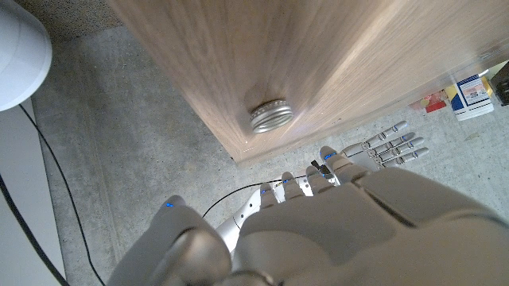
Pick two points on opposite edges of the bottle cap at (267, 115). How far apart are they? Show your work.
Real span ≈ 3.5 cm
Opposite edges: (250, 123), (290, 107)
Apparent span = √((290 - 250)² + (123 - 107)²) = 43 px
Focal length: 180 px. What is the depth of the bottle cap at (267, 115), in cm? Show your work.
Depth = focal length × real span / apparent span = 180 × 3.5 / 43 = 14.7 cm
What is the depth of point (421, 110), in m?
0.940
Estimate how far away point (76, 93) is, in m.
0.882
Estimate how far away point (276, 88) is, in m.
0.127
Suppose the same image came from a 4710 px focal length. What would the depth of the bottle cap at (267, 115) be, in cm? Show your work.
Depth = focal length × real span / apparent span = 4710 × 3.5 / 43 = 383.4 cm
